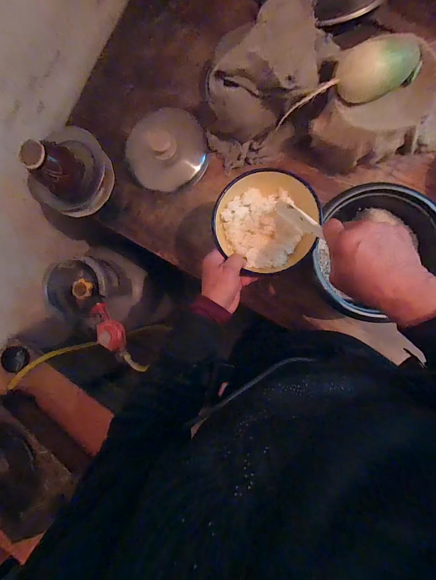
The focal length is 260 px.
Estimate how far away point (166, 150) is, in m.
0.59
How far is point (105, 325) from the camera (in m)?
0.78
